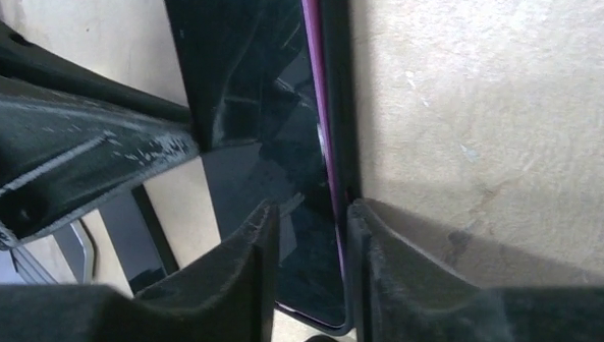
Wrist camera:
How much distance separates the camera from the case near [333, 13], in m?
About 0.13 meters

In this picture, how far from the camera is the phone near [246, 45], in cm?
About 14 centimeters

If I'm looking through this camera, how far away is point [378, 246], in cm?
About 10 centimeters

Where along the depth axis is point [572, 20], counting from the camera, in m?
About 0.09 meters

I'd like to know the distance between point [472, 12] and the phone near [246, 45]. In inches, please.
About 3 inches

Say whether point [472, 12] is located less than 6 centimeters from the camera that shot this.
No

